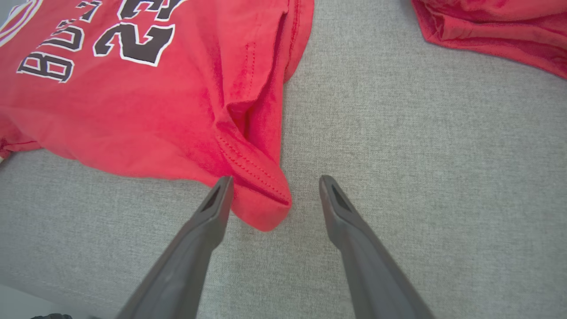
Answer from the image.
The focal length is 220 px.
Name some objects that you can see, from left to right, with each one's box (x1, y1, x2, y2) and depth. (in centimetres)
1. red cloth: [0, 0, 314, 231], 15.4 cm
2. black object: [117, 175, 434, 319], 5.7 cm

